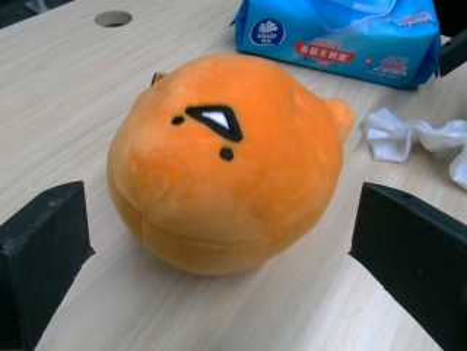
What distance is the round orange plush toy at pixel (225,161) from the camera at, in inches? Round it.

That's 5 inches.

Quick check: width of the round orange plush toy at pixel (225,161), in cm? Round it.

Best guess: 10 centimetres.

